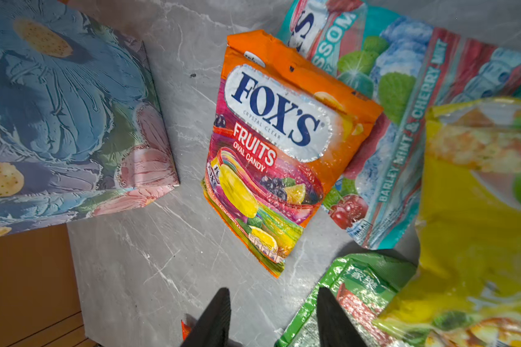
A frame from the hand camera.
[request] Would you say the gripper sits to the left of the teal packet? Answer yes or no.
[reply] yes
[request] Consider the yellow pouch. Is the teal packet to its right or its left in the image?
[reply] left
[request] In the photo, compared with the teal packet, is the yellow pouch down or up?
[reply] down
